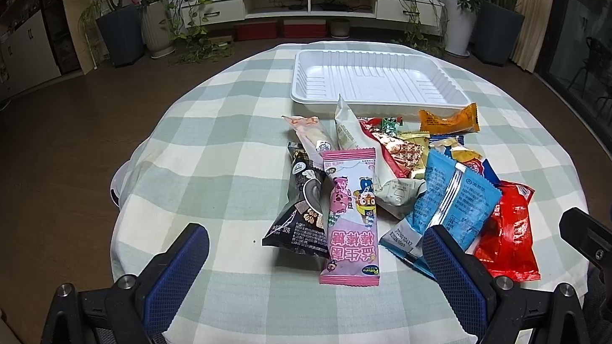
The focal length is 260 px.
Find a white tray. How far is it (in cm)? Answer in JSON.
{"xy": [377, 83], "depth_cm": 44.4}
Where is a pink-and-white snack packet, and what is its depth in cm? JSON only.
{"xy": [352, 220], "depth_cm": 20.8}
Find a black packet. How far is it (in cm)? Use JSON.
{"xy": [298, 229], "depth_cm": 19.4}
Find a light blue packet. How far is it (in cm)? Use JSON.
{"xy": [460, 199], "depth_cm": 19.5}
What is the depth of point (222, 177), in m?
0.279
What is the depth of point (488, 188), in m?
0.198
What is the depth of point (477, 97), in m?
0.423
